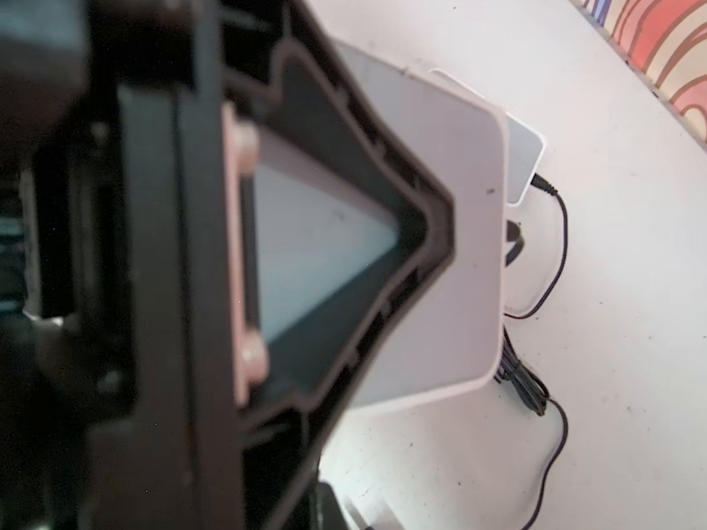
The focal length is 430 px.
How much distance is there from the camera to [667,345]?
1.202 ft

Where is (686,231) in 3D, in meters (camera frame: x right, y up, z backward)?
(0.262, 0.026, -0.405)

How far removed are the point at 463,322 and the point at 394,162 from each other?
0.047m

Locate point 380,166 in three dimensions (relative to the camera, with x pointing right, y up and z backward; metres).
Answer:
(0.004, 0.015, -0.074)

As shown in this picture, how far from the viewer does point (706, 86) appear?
449mm

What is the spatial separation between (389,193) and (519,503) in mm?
279

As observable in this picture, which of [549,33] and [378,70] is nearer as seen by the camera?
[378,70]

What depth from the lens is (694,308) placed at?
1.262 feet

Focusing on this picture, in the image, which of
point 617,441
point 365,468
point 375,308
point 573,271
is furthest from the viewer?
point 573,271

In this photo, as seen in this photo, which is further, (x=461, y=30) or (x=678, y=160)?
(x=678, y=160)

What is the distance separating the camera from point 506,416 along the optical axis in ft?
1.014

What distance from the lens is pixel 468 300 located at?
4.45 inches

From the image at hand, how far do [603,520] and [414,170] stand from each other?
316 mm

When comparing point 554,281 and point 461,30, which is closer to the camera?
point 554,281

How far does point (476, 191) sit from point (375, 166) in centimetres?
4.9

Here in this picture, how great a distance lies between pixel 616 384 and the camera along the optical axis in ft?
1.125

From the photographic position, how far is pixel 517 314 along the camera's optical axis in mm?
334

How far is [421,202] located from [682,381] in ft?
1.190

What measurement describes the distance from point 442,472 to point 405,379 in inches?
8.55

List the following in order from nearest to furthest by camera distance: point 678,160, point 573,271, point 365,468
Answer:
point 365,468 → point 573,271 → point 678,160

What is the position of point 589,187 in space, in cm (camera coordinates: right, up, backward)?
(18.4, 5.9, -38.9)

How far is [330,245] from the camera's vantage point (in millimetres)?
79

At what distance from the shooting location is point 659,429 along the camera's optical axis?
0.343m
